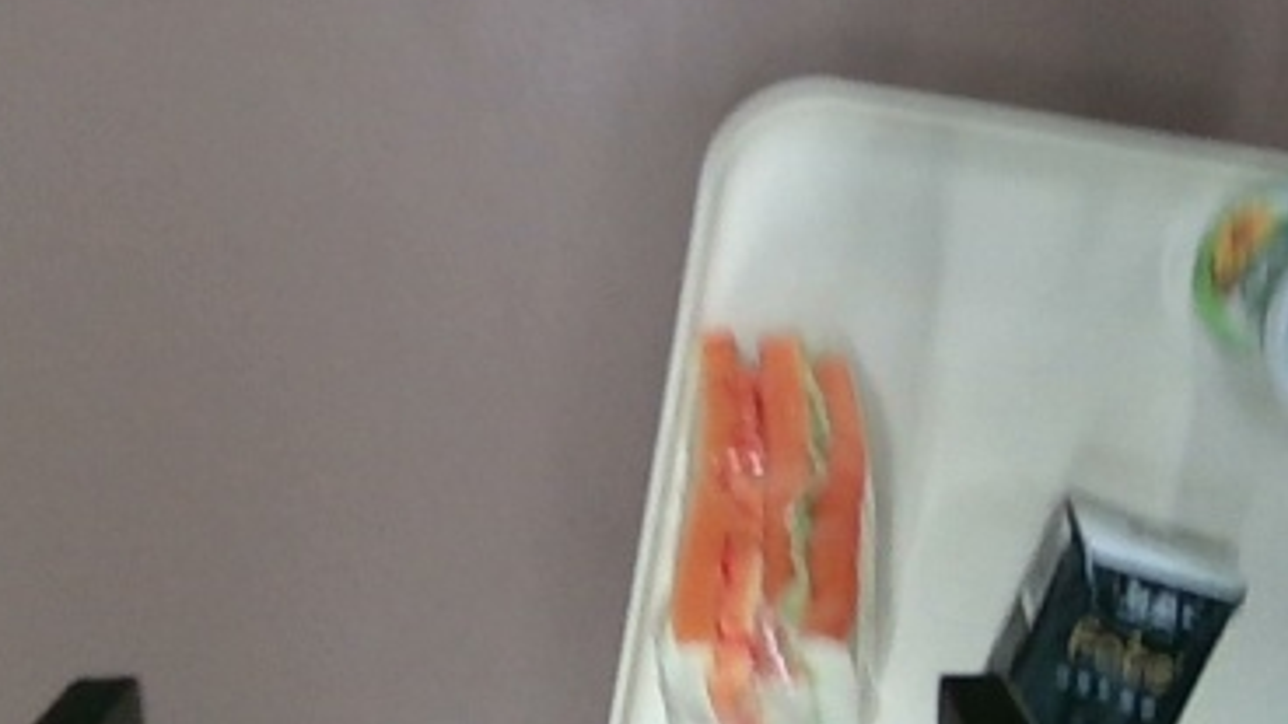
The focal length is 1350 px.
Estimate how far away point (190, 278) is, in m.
0.42
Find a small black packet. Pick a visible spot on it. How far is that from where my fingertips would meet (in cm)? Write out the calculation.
Where the fingertips would meet: at (553, 689), depth ~ 15.5 cm
Small black packet: at (1114, 641), depth ~ 38.9 cm
Ahead = object depth - fingertip depth = 38.9 - 15.5 = 23.4 cm
Right of the fingertips ~ 14.8 cm
Down from the fingertips ~ 6.7 cm
Total distance = sqrt(ahead**2 + right**2 + down**2) = sqrt(23.4**2 + 14.8**2 + 6.7**2) = 28.5 cm
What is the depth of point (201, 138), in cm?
41.5
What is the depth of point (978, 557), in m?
0.42
